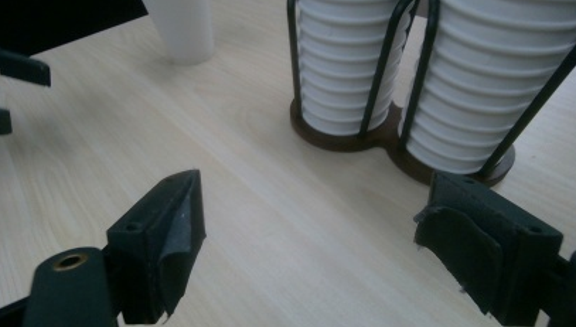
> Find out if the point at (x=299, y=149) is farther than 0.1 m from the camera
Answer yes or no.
Yes.
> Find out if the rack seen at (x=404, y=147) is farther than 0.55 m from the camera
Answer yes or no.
No.
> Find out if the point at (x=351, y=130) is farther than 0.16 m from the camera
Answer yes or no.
Yes.
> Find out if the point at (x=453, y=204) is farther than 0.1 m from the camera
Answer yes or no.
No.
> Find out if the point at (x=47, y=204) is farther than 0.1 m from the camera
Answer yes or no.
Yes.
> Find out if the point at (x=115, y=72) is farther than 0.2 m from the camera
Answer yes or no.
Yes.
